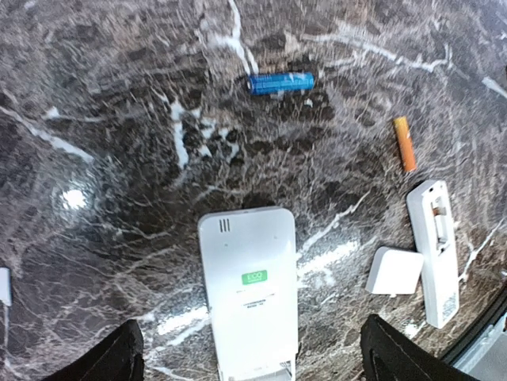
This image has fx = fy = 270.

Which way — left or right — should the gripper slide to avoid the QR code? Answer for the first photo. Left.
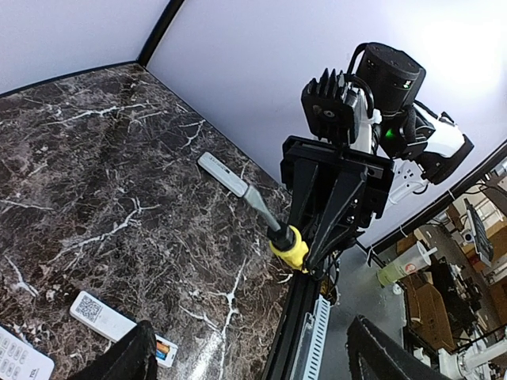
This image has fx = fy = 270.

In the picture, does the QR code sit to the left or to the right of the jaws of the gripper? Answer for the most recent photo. Left.
